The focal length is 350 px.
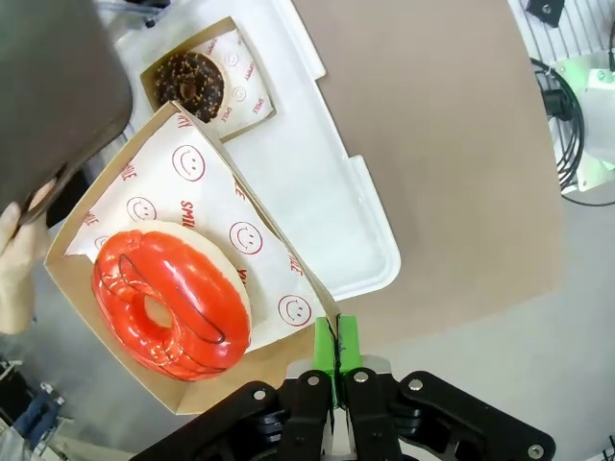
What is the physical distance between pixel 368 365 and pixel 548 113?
53.4cm

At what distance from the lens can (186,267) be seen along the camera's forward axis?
0.137 m

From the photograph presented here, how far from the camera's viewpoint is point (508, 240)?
42.6cm

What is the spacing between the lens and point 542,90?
0.430 meters

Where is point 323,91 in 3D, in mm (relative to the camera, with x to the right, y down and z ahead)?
(19, -167, 381)

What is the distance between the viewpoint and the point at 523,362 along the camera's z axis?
4.781 feet

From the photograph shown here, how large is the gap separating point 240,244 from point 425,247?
35.1 cm

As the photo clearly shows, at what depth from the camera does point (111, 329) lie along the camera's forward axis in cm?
15.7

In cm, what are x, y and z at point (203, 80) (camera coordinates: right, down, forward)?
(-12.0, -18.0, 36.4)

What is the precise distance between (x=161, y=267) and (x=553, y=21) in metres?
0.625

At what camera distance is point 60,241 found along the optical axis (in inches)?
6.34

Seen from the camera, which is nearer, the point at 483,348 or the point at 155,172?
the point at 155,172

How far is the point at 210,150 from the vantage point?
143mm

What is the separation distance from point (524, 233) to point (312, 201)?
0.973ft

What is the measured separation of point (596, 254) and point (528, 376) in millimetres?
810

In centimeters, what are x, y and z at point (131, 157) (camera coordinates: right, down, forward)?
(-8.3, -3.7, 14.8)

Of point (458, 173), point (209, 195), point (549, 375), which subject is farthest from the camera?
point (549, 375)

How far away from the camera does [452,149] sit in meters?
0.388

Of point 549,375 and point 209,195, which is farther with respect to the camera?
point 549,375

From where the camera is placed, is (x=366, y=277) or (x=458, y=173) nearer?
(x=458, y=173)

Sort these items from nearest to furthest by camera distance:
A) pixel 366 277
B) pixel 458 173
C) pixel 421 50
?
pixel 421 50
pixel 458 173
pixel 366 277

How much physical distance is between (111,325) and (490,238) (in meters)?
0.447

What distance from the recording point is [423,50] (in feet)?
1.123
